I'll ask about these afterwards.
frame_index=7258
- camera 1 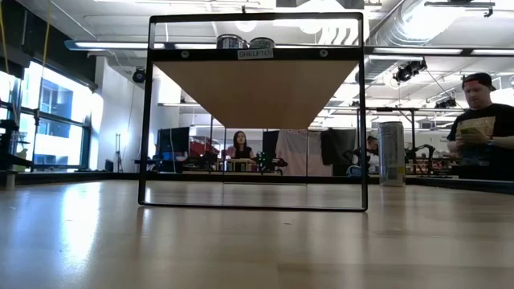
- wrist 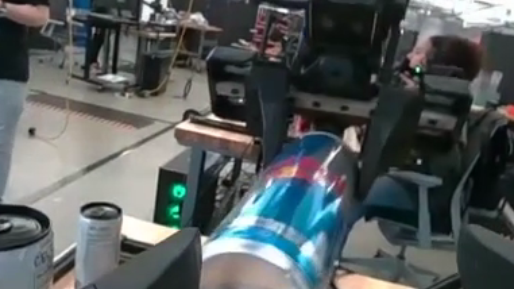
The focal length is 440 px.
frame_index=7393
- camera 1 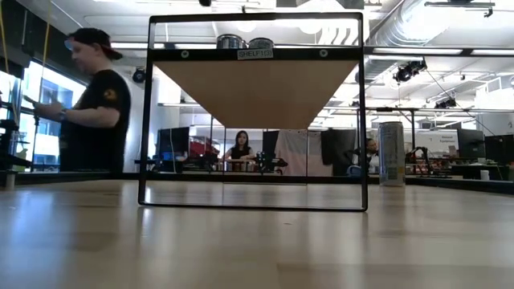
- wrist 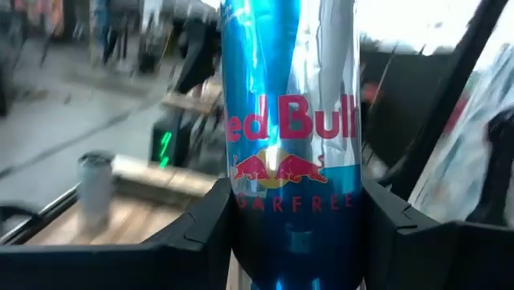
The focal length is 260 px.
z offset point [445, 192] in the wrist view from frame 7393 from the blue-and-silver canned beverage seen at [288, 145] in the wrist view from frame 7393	7.5 ft
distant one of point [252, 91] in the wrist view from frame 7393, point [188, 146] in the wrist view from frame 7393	Point [188, 146] in the wrist view from frame 7393
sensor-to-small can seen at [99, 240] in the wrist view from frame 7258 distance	2.0 ft
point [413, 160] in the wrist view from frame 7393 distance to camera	1.9 ft
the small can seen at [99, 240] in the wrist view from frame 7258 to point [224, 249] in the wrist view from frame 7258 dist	1.6 ft
